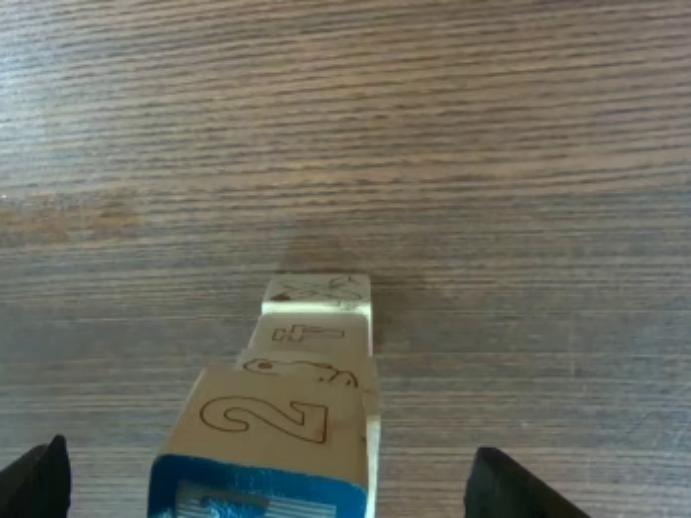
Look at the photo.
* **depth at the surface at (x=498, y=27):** 0.189 meters
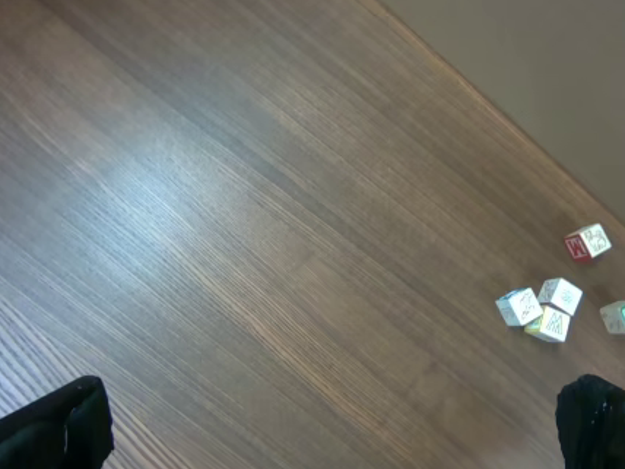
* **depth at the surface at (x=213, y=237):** 0.477 meters
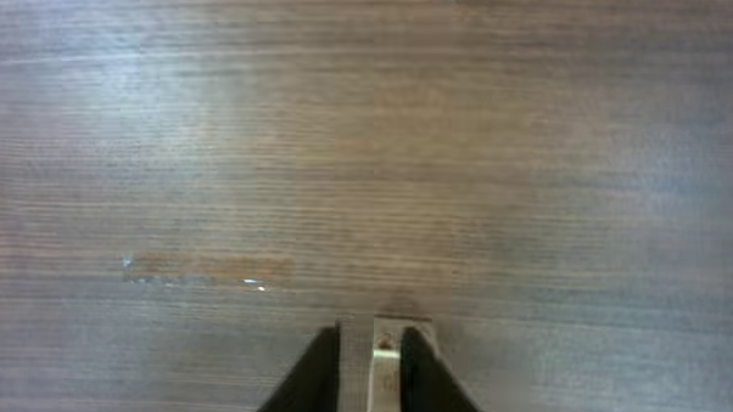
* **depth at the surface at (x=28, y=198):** 0.200 meters
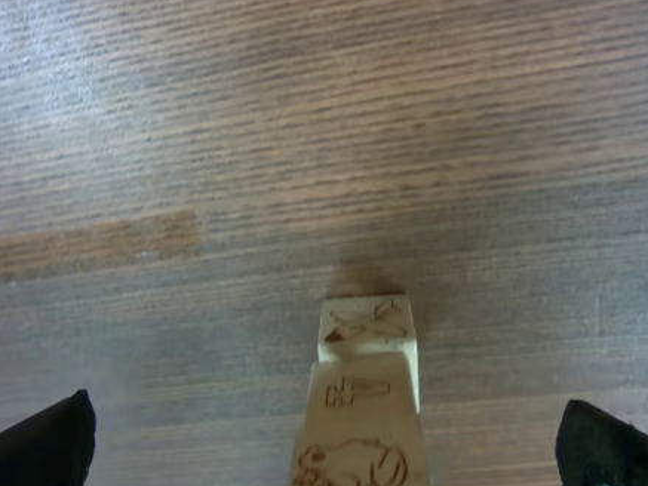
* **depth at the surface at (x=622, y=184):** 0.151 meters
